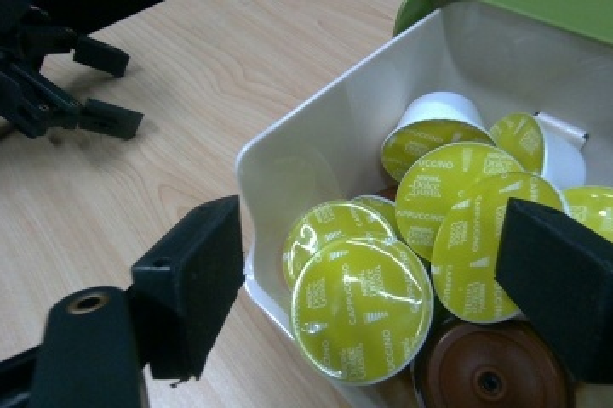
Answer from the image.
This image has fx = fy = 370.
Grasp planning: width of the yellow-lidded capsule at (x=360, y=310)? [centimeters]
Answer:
5.1
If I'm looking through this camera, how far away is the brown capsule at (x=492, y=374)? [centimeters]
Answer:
10.8
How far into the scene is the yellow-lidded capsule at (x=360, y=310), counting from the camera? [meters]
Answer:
0.130
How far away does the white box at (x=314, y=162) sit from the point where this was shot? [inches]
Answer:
6.3
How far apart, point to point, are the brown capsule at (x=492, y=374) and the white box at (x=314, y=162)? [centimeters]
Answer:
10.2
